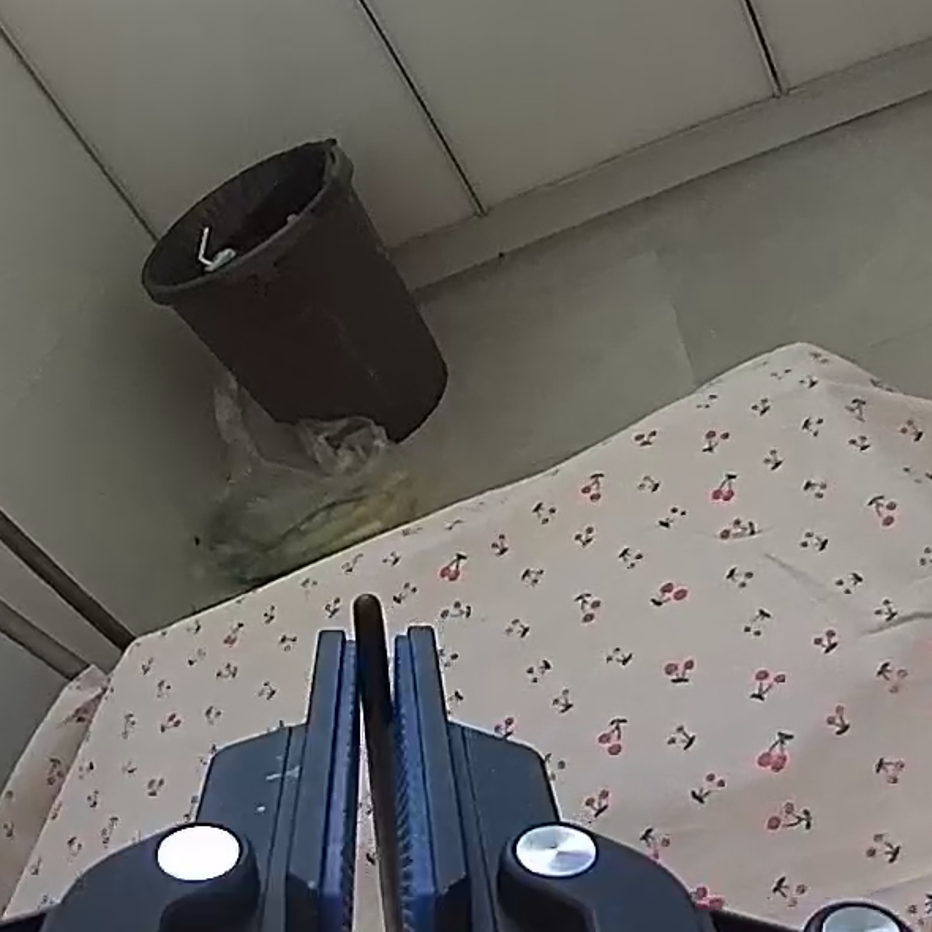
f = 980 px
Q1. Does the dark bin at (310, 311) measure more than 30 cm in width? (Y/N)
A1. N

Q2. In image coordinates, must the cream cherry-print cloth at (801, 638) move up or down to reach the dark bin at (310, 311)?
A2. up

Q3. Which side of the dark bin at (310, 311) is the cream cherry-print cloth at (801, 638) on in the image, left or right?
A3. right

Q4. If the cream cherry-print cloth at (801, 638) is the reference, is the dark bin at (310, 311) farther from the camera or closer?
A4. farther

